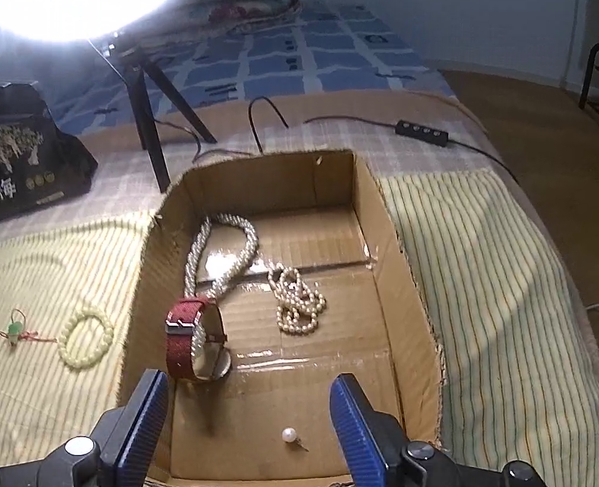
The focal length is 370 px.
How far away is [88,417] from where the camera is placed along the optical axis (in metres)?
0.221

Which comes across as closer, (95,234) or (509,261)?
(509,261)

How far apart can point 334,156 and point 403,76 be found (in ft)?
1.480

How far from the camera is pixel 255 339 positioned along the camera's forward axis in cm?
26.0

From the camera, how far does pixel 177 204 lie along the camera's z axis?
1.014ft

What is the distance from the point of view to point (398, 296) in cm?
23.5

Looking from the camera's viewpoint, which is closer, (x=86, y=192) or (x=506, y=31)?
(x=86, y=192)

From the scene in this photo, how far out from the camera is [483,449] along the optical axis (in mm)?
195

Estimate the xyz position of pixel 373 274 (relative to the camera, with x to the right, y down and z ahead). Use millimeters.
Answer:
(60, 24, 291)

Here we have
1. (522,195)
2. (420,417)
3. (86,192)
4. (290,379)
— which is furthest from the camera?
(86,192)

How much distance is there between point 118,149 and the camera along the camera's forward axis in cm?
50.6

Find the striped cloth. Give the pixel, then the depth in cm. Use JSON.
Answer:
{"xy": [509, 314], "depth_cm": 25.5}

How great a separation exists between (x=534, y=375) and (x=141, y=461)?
27.1 centimetres

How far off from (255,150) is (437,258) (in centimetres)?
26.4

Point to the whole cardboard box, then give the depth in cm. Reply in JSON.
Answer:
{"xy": [408, 285], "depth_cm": 22.0}

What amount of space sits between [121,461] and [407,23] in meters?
1.781

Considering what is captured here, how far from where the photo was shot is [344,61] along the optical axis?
2.380ft

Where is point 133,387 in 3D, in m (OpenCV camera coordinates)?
(-0.097, 0.085, 0.188)

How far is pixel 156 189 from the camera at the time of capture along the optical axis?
0.420 m
